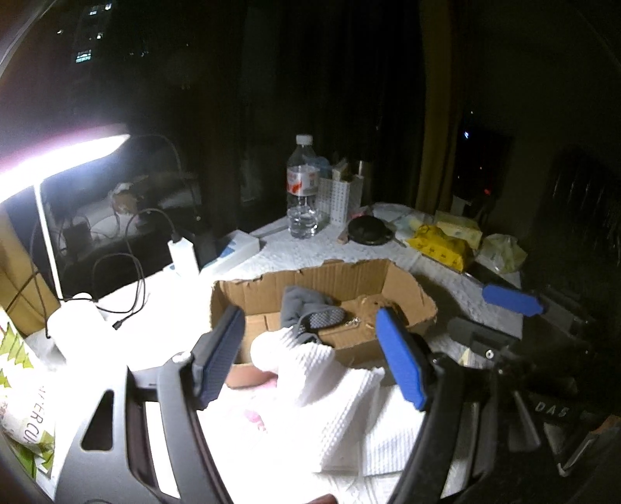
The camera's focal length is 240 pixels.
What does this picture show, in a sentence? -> It shows a gripper reaching toward a white cloth and an open cardboard box on a cluttered, lamp-lit table at night.
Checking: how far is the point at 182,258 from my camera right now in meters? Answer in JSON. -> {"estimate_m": 0.332}
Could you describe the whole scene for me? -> A table in a dark room is lit by a bright lamp on the left, with an open cardboard box holding a few soft items in the middle and a white textured cloth in front of it. Behind the box are a clear plastic bottle, a white basket, a round black object and some yellow packaging. Dark gripper fingers with blue pads reach in from the bottom, and the dark window behind shows a few lights.
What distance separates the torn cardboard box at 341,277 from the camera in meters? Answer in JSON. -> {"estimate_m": 0.342}
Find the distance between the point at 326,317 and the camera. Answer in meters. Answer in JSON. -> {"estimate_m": 0.302}
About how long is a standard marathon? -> About 42 kilometres
